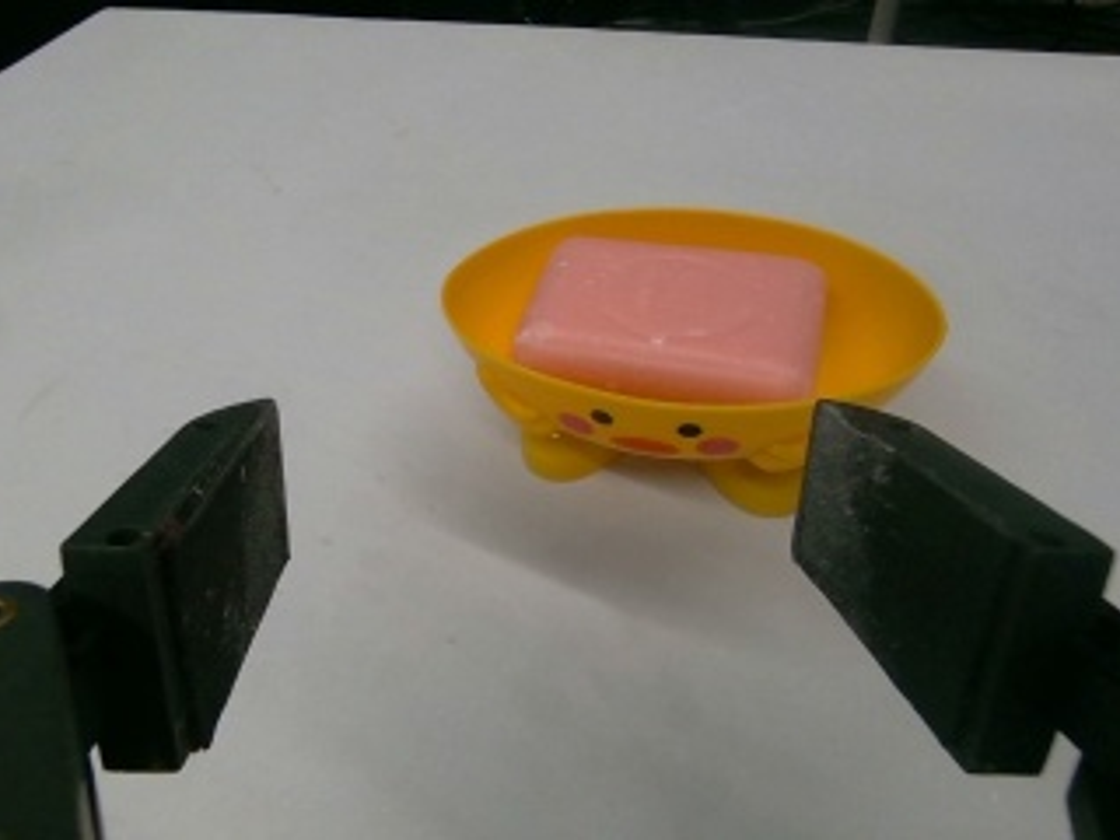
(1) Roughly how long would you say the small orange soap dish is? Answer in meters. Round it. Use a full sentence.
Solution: The estimated length of the small orange soap dish is 0.12 meters.
